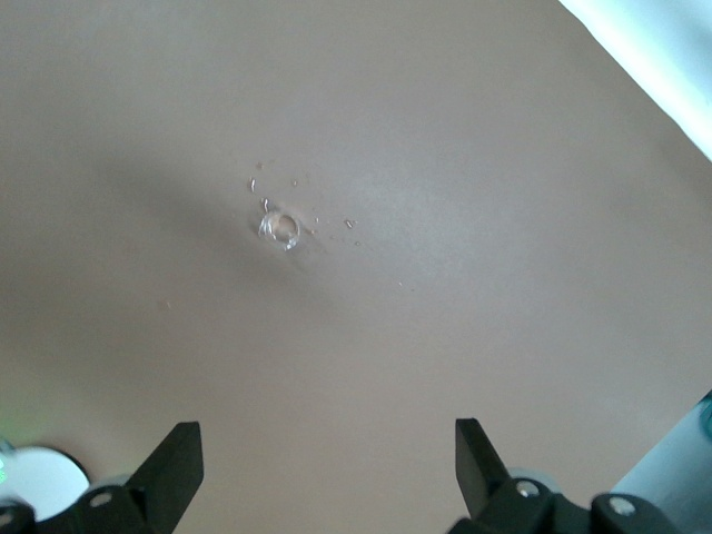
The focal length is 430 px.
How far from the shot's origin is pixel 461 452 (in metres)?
0.139

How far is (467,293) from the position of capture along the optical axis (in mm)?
645

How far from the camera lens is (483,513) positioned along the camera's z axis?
3.88 inches

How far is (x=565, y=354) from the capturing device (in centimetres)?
67.0

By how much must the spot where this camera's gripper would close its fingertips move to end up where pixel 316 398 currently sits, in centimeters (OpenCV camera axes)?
(-5.3, 13.8, 49.1)

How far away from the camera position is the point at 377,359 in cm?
65.2

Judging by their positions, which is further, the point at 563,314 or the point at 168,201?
the point at 563,314

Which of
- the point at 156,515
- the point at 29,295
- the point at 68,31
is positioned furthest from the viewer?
the point at 29,295

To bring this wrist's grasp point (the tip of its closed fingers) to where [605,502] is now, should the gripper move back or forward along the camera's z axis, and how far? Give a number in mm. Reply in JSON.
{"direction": "back", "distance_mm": 65}

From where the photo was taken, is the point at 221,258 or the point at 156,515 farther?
the point at 221,258

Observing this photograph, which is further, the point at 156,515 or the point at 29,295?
the point at 29,295

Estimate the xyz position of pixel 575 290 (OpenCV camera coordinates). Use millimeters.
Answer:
(333, 34, 657)

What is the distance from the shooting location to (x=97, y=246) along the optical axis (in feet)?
1.967

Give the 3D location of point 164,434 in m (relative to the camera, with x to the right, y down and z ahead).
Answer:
(-0.295, 0.252, 0.649)

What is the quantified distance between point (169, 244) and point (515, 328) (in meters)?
0.526

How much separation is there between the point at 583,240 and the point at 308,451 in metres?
0.529

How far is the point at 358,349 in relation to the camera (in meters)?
0.647

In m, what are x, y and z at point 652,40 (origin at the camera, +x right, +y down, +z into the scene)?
(0.415, -0.322, 0.603)

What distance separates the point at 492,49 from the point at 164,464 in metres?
0.642

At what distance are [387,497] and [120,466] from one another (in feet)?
1.370

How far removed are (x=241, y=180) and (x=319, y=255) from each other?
0.150 meters

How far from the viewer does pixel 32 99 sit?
0.568 metres

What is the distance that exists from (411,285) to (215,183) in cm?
31.4

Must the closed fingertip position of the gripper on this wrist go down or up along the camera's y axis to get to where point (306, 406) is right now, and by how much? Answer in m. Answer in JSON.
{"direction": "down", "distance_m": 0.150}

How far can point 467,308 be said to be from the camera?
0.649m

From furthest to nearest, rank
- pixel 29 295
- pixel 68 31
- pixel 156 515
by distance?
1. pixel 29 295
2. pixel 68 31
3. pixel 156 515

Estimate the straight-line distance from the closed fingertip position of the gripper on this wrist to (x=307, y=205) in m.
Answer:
0.473
